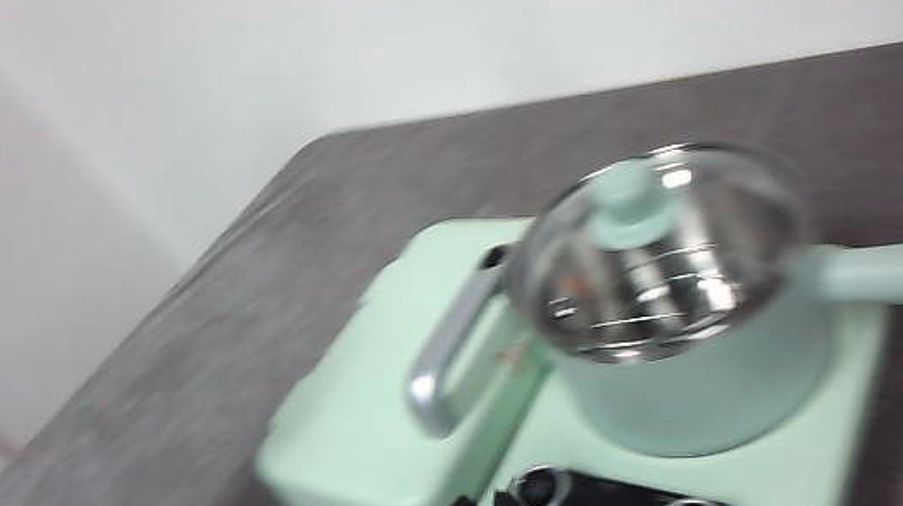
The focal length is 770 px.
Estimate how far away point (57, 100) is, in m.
1.399
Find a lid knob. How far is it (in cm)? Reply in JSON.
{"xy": [633, 200], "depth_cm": 38.1}
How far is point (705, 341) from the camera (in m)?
0.355
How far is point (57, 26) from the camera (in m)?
1.223
